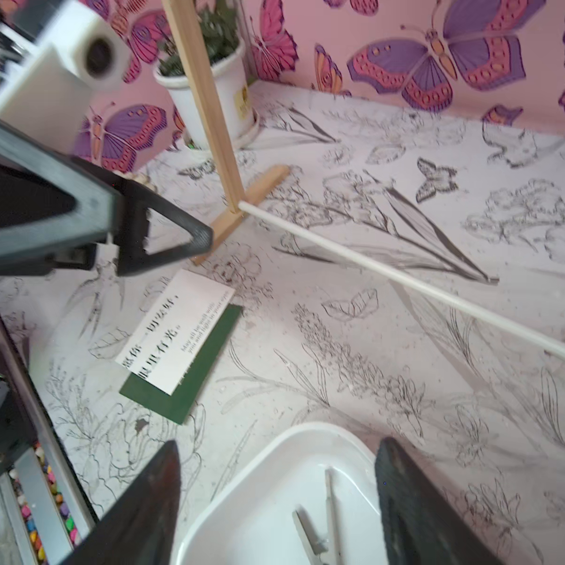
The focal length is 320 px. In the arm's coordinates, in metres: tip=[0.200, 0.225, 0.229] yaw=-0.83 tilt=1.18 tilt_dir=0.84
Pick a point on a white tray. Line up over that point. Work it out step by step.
White tray: pixel (243, 530)
Going straight down, the gripper lands at: (341, 526)
Offset right in the picture ≈ -0.081 m
Offset up in the picture ≈ -0.002 m
Picture right, in the arm's axes = (cos(yaw), sin(yaw)) = (cos(-0.83), sin(-0.83)) = (0.675, -0.738)
Picture up, in the arm's axes = (-sin(yaw), cos(yaw)) = (0.738, 0.675)
Move = offset right * picture right + offset up * picture up = -0.081 * (0.675, -0.738) + (-0.002) * (0.738, 0.675) = (-0.056, 0.058) m
Goal = tip + move = (0.200, 0.225) + (-0.056, 0.058) = (0.144, 0.283) m
Distance to move = sqrt((-0.056)^2 + 0.058^2) = 0.081 m
Lined up before the move (within 0.02 m)? 0.081 >= 0.02, so no
